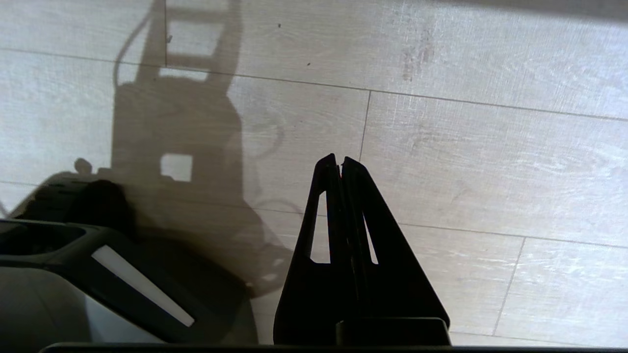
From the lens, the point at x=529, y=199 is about 0.490m away.
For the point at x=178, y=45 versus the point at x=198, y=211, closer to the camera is the point at x=178, y=45.
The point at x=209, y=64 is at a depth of 0.439m.
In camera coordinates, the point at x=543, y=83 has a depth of 0.439m.
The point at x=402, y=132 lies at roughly 0.463m from the camera.
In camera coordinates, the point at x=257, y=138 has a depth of 0.468m.
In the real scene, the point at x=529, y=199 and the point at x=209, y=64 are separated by 0.521m, point to point.
